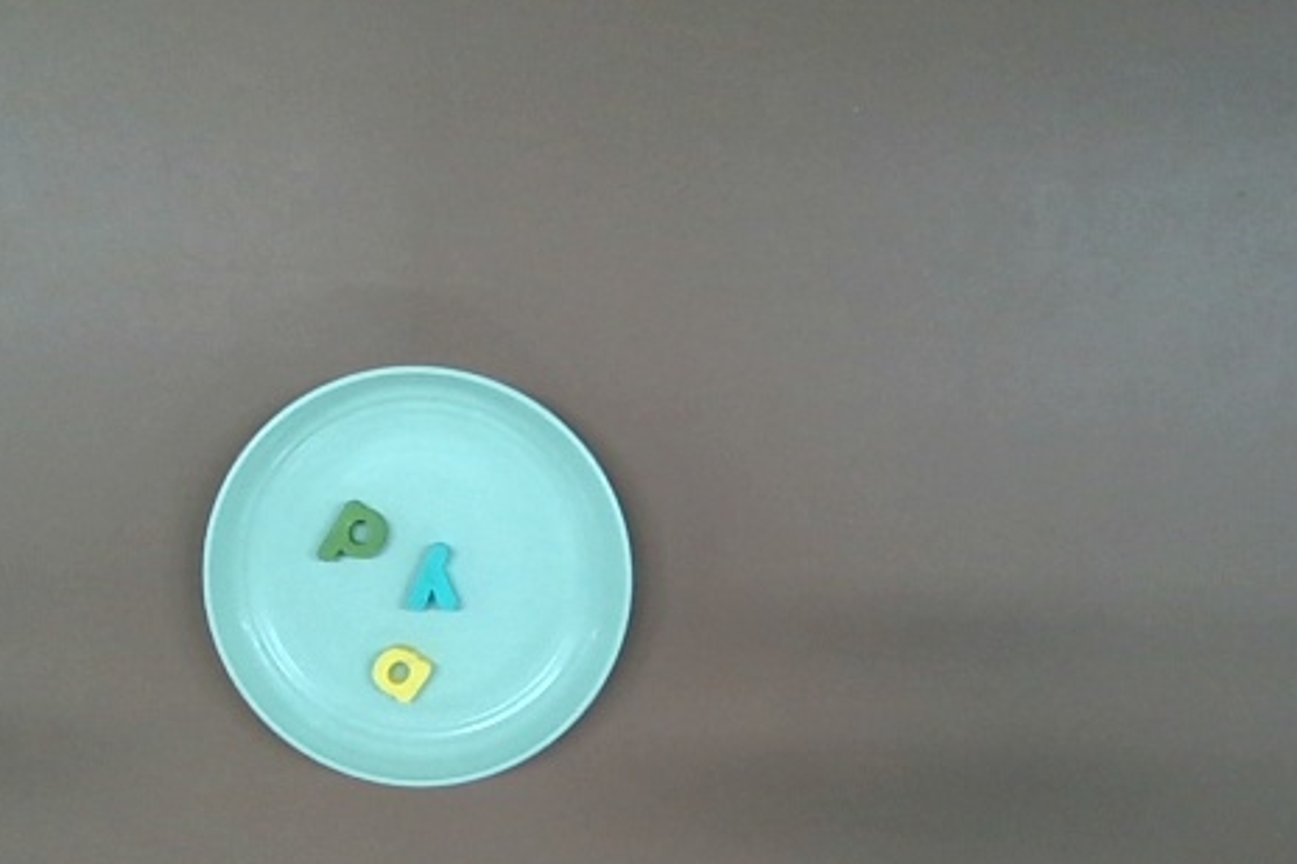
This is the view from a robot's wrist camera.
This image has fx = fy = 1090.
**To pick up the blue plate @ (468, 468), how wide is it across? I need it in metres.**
Approximately 0.197 metres

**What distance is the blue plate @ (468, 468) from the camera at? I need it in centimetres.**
Approximately 50.8 centimetres

